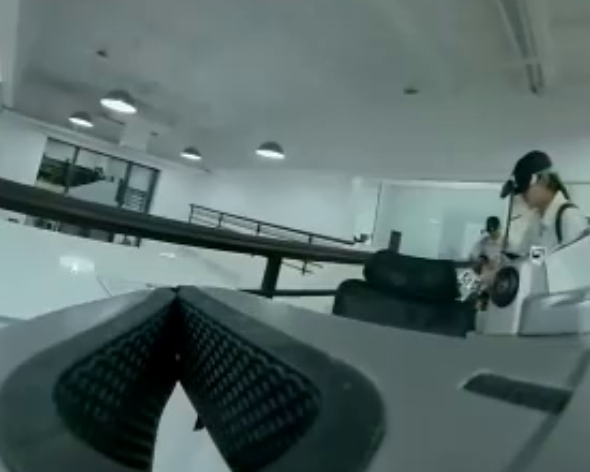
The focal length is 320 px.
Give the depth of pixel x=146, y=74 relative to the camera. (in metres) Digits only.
3.953
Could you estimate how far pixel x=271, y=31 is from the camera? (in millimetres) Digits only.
3304
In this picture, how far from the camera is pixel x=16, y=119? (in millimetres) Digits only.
3929
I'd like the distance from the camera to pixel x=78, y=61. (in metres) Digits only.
3.431
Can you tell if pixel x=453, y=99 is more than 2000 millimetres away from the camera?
yes
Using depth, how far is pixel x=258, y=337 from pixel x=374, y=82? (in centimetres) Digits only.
506.3
